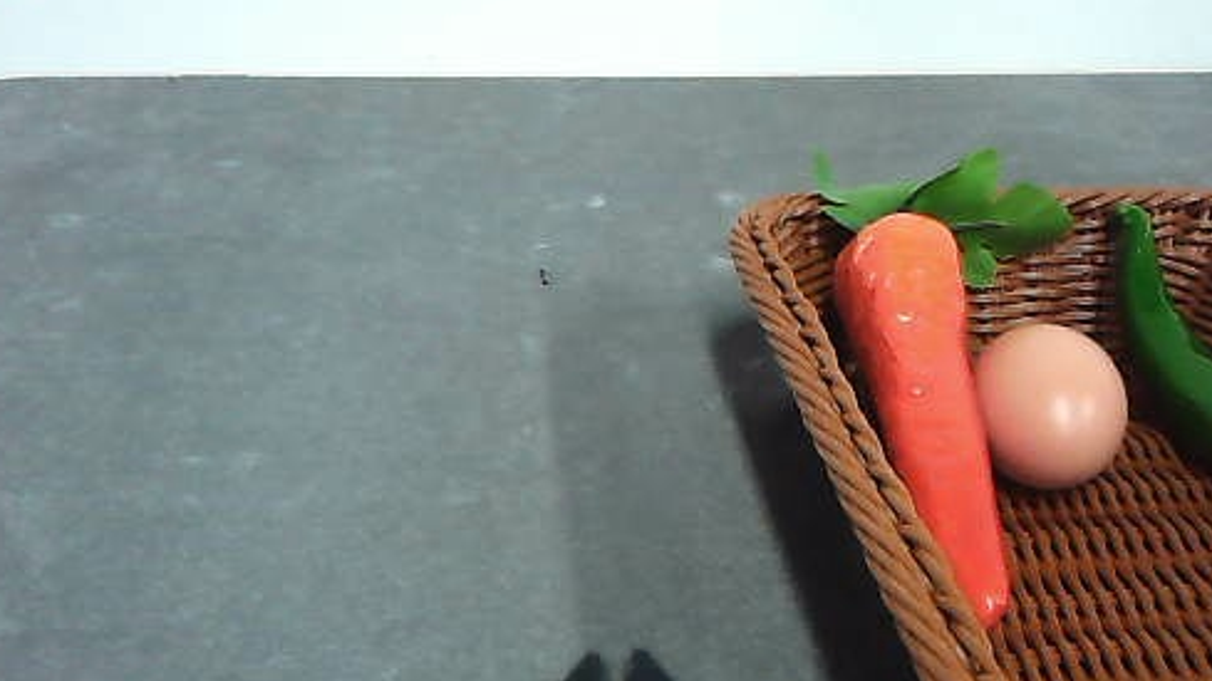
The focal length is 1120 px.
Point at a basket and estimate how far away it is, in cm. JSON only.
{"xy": [1195, 662], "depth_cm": 27.7}
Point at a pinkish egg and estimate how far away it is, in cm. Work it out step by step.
Location: (1052, 404)
Edge pixels: (1037, 326), (1072, 486)
Span in pixels = sqrt((1072 - 1037)^2 + (486 - 326)^2) = 164 px
Physical span: about 4.9 cm
Depth = focal length * physical span / span in pixels = 1120 * 4.9 / 164 = 33.5 cm
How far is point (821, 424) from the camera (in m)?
0.270
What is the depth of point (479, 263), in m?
0.484
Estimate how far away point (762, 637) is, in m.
0.297
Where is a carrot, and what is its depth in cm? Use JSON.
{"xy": [923, 387], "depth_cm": 31.4}
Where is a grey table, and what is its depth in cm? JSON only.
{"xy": [182, 461], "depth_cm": 35.7}
